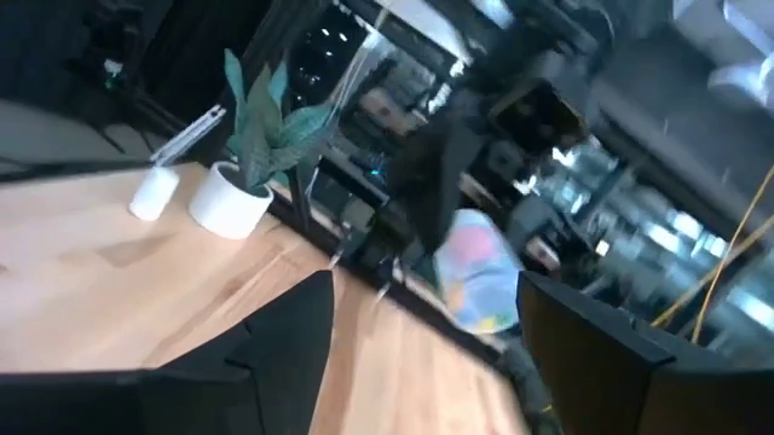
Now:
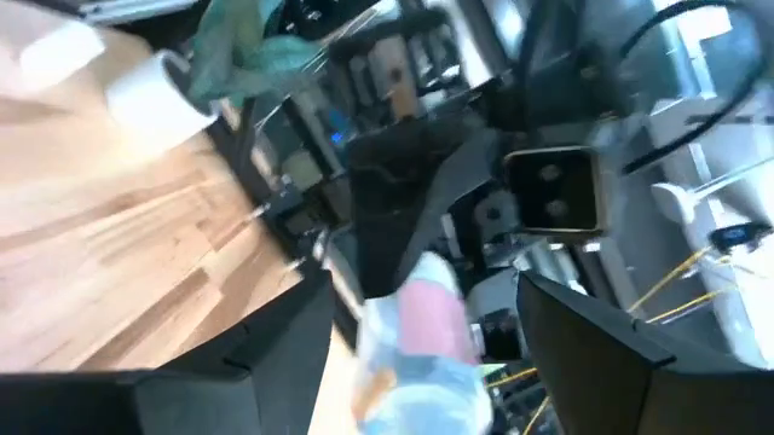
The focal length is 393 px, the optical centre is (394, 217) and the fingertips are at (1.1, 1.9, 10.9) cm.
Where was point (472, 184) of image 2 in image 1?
[475, 149]
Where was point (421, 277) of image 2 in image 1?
[459, 225]
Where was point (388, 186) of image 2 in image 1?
[420, 183]
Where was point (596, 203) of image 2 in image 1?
[574, 114]
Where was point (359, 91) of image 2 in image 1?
[369, 130]
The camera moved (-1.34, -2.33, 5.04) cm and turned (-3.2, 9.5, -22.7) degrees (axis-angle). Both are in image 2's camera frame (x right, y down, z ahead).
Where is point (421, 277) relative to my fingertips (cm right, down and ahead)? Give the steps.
Match in image 1: (459, 225)
Lens distortion: small
Corrected for the turn = (459, 225) rotated by (3.2, -9.5, 22.7) degrees = (391, 215)
Parallax in y = 215 − 277 = -62 px
Pixels from centre = 215 − 217 = -2 px
Depth = (focal length × move down − pixels from centre × move ahead) ÷ parallax = (393 × (-2.33) − (-2) × 5.04) ÷ (-62) = (-915.69 − (-10.08)) ÷ (-62) = -905.61 ÷ (-62) = 14.6 cm
Right of the camera = (x − centre x) × depth ÷ focal length = (421 − 394) × 14.6 ÷ 393 = 1.0 cm
Down from the camera = (y − centre y) × depth ÷ focal length = (277 − 217) × 14.6 ÷ 393 = 2.2 cm
Offset = (right, down, depth) − fingertips = (1.0, 2.2, 14.6) − (1.1, 1.9, 10.9) = (-0.1, 0.3, 3.7) cm
Between the fingers? no
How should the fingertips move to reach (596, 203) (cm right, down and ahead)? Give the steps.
Match in image 1: (574, 114)
Lens distortion: small
Corrected for the turn = (574, 114) rotated by (3.2, -9.5, 22.7) degrees = (531, 160)
Parallax in x = 531 − 596 = -65 px
Pixels from centre = 531 − 394 = 137 px
Depth = (focal length × move right − pixels from centre × move ahead) ÷ parallax = (393 × (-1.34) − 137 × 5.04) ÷ (-65) = (-526.62 − 690.48) ÷ (-65) = -1217.1 ÷ (-65) = 18.7 cm
Right of the camera = (x − centre x) × depth ÷ focal length = (596 − 394) × 18.7 ÷ 393 = 9.6 cm
Down from the camera = (y − centre y) × depth ÷ focal length = (203 − 217) × 18.7 ÷ 393 = -0.7 cm
Offset = (right, down, depth) − fingertips = (9.6, -0.7, 18.7) − (1.1, 1.9, 10.9) = (8.5, -2.6, 7.8) cm
Between the fingers? no
